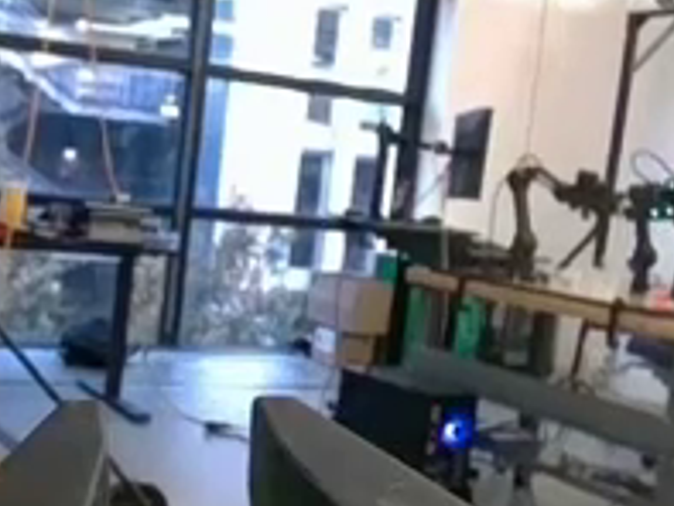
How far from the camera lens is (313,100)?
5622mm

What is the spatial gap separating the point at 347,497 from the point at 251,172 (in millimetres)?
5422

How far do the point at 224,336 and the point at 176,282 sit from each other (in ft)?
1.26

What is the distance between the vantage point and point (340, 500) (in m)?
0.08

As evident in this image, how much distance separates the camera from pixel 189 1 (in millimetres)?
5238

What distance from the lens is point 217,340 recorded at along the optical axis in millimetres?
5432

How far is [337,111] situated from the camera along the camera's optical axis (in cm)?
570.0

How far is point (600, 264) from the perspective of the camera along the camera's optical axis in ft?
13.46

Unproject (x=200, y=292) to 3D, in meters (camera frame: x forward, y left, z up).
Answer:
(5.370, 0.668, -0.189)

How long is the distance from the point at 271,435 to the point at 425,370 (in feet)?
12.90

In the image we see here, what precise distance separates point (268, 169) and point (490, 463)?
2059mm

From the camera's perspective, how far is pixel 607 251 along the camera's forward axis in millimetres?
4111

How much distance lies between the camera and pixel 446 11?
568.2 cm

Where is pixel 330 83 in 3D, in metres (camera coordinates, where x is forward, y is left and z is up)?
(5.652, 0.054, 0.841)

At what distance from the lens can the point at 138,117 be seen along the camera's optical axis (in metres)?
5.14

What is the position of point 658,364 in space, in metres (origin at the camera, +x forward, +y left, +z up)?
(3.654, -0.950, -0.340)
